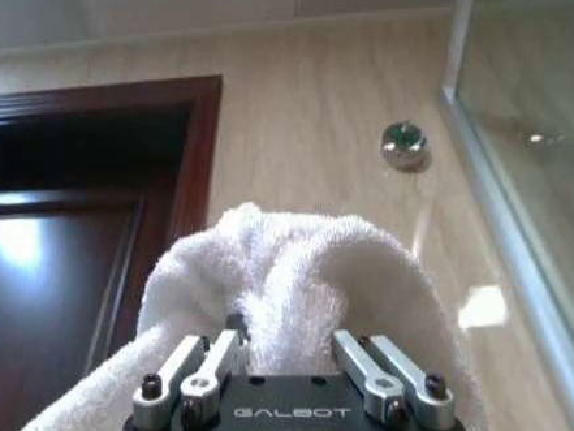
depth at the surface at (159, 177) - 1046 mm
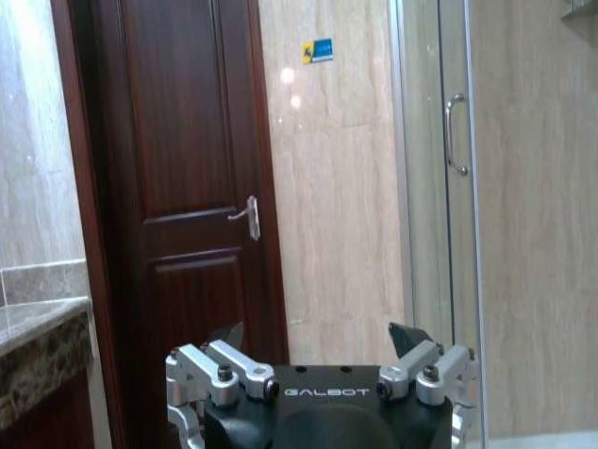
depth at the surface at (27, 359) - 1073 mm
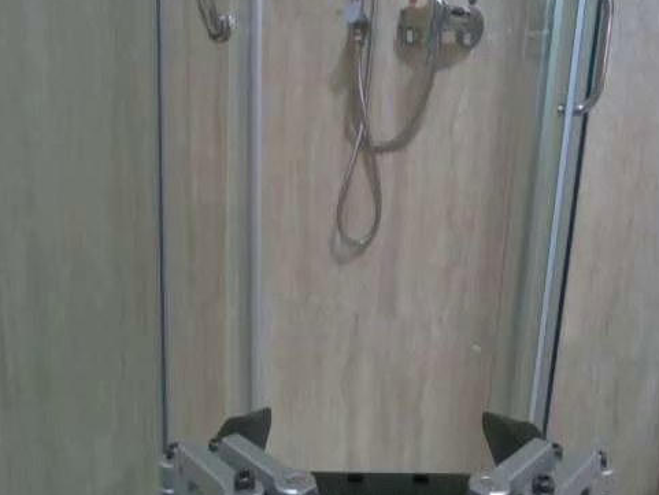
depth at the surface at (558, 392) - 1186 mm
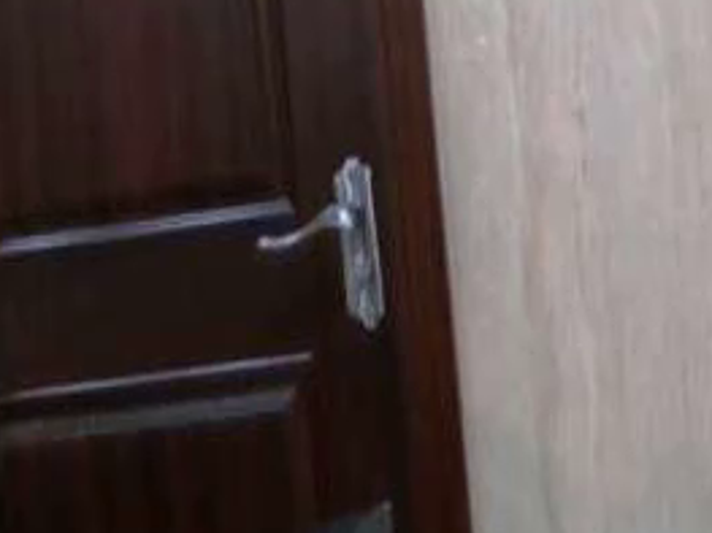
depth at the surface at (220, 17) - 1115 mm
